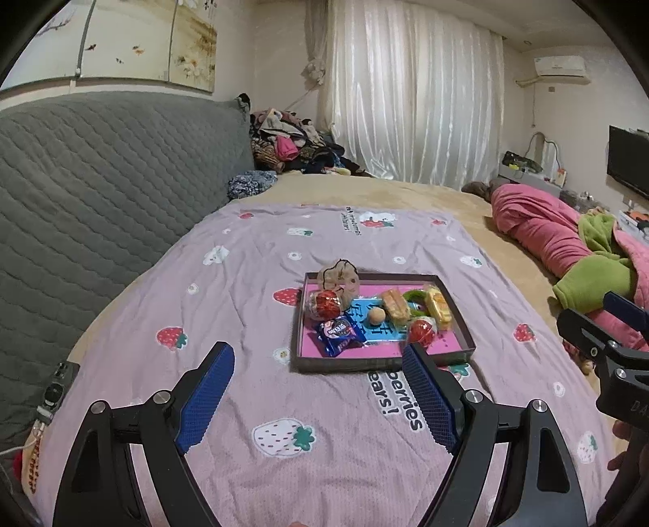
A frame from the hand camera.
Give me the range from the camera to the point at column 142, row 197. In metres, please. about 0.603 metres
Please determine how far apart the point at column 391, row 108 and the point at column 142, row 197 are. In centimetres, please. about 246.3 centimetres
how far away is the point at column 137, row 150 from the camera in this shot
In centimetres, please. about 55.2 centimetres
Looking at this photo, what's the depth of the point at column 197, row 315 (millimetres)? about 450 millimetres
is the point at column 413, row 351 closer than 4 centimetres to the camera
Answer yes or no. no
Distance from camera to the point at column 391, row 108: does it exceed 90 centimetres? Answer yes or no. yes
